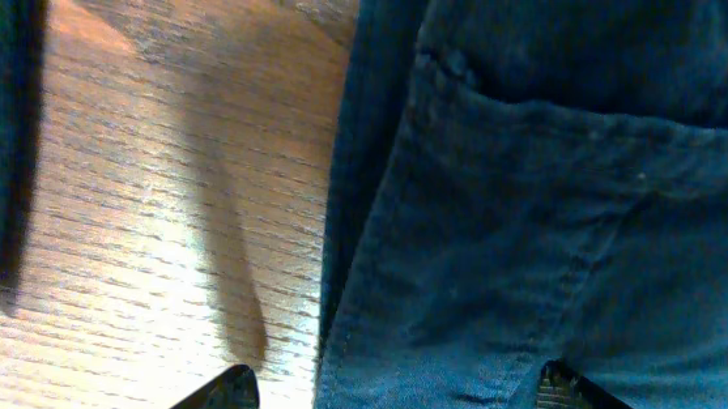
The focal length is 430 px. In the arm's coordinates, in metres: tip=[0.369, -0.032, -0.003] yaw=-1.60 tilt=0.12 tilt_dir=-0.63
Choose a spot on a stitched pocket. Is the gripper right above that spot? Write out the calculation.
Stitched pocket: pixel (571, 163)
Spot straight below the gripper: (392, 370)
Gap right in the image ≈ 0.037 m
Gap up in the image ≈ 0.048 m
Image right, in the arm's axes = (cos(yaw), sin(yaw)) = (cos(-1.60), sin(-1.60)) = (-0.029, -1.000)
Image up, in the arm's axes = (-sin(yaw), cos(yaw)) = (1.000, -0.029)
Move = gap right × image right + gap up × image up = 0.037 × (-0.029, -1.000) + 0.048 × (1.000, -0.029) = (0.047, -0.038) m
Target = tip + move = (0.369, -0.032) + (0.047, -0.038) = (0.416, -0.070) m
Distance to move = √(0.047² + (-0.038)²) = 0.060 m
Lined up (within 0.02 m)? 0.060 ≥ 0.02, so no
